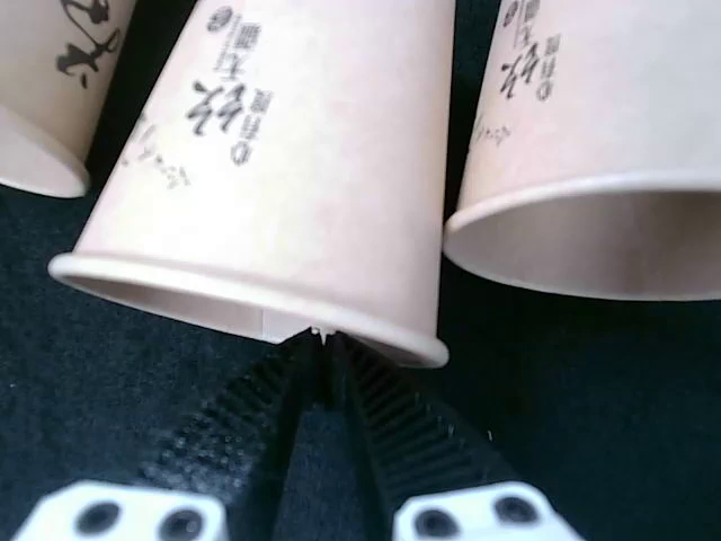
Distance of the cup at (282, 192) from the lens? Roughly is fine.
Answer:
It's roughly 3 inches from the lens.
the point at (717, 130) further from lens than the point at (572, 254)
Yes or no?
Answer:
no
Find how much deeper the point at (104, 81) is than the point at (292, 206) in this image. Roughly is fine.
Answer:
About 2 inches.
Taking depth into account, what's the distance between the point at (717, 130) and the cup at (282, 192)? Roughly is fine.
Answer:
Estimated: 2 inches.
Would the point at (124, 256) be more than 5.6 inches from the camera in this shot? Yes or no?
Answer:
no
what is distance of the point at (602, 271) to the camera
Roughly is fine.
Answer:
5 inches or so.
